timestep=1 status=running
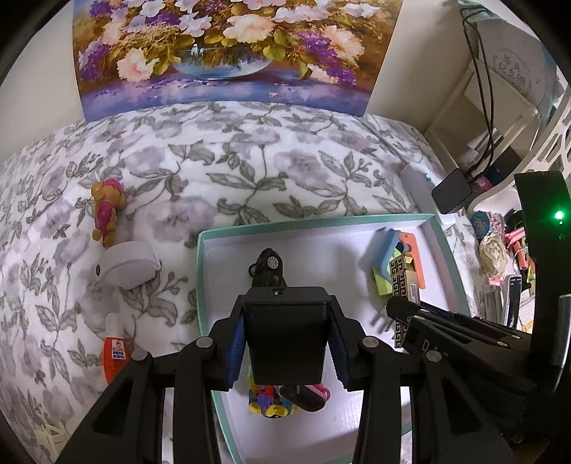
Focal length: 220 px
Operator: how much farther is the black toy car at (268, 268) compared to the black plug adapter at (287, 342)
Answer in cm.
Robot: About 7.4 cm.
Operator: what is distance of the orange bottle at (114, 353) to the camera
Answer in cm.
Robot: About 12.9 cm.
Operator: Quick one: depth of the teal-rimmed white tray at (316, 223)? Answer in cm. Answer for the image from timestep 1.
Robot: About 21.2 cm.
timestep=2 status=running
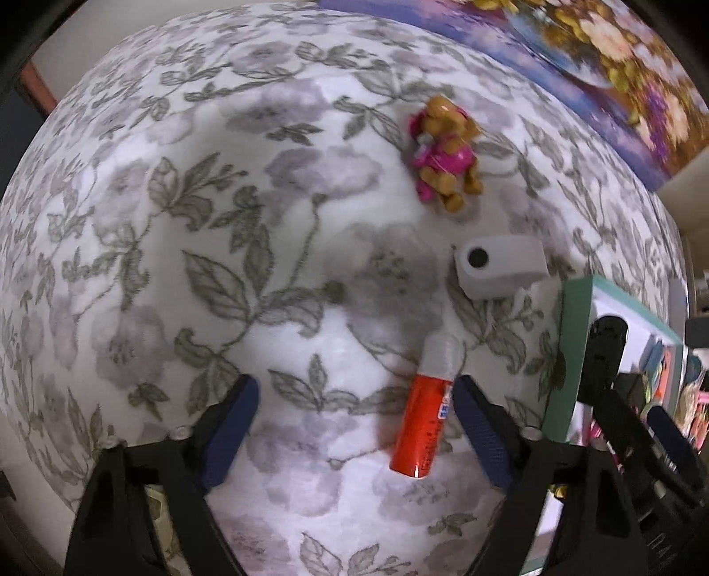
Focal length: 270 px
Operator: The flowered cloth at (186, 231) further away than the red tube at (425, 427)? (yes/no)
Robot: Yes.
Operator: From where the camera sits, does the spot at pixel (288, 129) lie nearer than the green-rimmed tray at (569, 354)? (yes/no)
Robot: No.
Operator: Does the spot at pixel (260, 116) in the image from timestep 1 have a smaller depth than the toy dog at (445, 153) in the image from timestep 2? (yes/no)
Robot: No.
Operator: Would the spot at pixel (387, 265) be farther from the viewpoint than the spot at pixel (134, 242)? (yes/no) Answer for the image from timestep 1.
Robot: Yes.
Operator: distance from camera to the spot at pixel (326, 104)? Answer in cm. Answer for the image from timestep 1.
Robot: About 34.9 cm.
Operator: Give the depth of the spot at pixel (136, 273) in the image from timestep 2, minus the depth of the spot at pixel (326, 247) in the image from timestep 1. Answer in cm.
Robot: -9.4 cm.
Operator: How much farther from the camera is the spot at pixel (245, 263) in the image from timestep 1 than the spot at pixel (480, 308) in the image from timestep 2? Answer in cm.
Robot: 5.4 cm.
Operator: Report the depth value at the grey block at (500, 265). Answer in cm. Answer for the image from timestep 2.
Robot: About 10.9 cm.
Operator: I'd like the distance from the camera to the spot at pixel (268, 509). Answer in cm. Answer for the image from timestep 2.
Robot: About 12.2 cm.
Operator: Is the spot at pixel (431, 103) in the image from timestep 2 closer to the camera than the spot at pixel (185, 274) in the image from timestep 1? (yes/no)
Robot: Yes.
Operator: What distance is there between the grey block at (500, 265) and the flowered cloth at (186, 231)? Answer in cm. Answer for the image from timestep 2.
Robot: About 17.5 cm.
